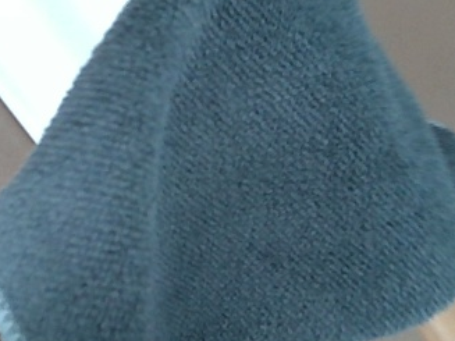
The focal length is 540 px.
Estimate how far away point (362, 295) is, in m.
0.136
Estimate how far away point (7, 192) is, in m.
0.114
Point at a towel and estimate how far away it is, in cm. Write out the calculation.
Position in the image: (240, 201)
Edge pixels: (0, 337), (392, 64)
Apparent size = √((392 - 0)² + (337 - 64)²) = 478 px
Physical size ≈ 11.0 cm
Distance from the camera = focal length · physical size / apparent size = 540 · 11.0 / 478 = 12.4 cm
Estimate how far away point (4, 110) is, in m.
0.225
